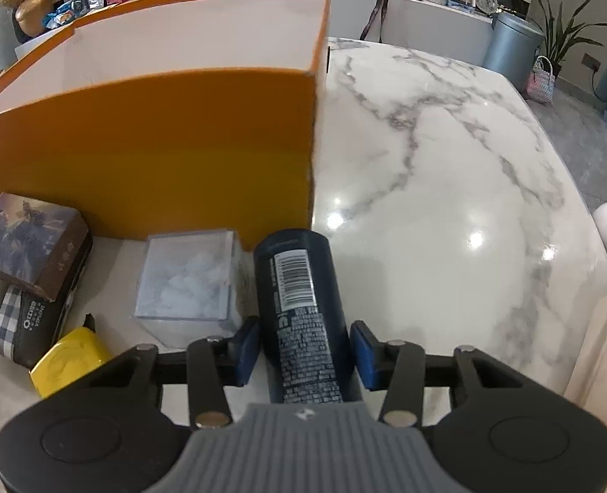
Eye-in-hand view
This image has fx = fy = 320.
Camera-to-point column 520, row 431 range?
0.045 m
Check if point column 260, row 457 is closer to camera than point column 506, row 133. (Y/N)
Y
What's the distance from my viewpoint to point column 449, row 151?
0.262 m
Please tell me the depth of point column 290, row 66 as seen from the camera.
0.291 m
